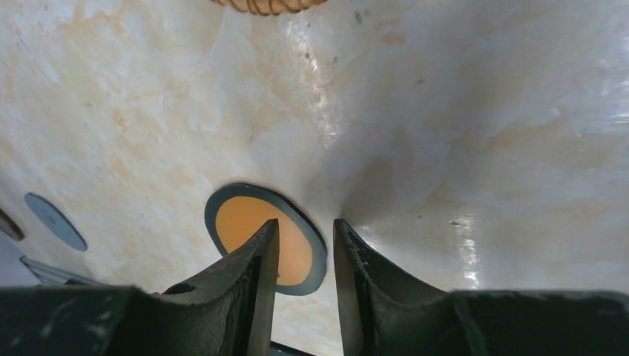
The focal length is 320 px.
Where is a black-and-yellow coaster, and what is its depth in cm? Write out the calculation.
Location: (243, 204)
Edge pixels: (210, 196), (325, 274)
Span in the image = √((325 − 210)² + (274 − 196)²) = 139 px
Physical span ≈ 8.0 cm
Distance = focal length × physical span ÷ span in the image = 320 × 8.0 ÷ 139 = 18.4 cm
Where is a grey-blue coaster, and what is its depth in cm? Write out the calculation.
Location: (47, 211)
Edge pixels: (28, 193), (85, 250)
Span in the image = √((85 − 28)² + (250 − 193)²) = 81 px
Physical span ≈ 8.6 cm
Distance = focal length × physical span ÷ span in the image = 320 × 8.6 ÷ 81 = 34.0 cm
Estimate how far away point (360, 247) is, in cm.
10.5
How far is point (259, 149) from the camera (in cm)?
14.8
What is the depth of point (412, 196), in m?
0.124
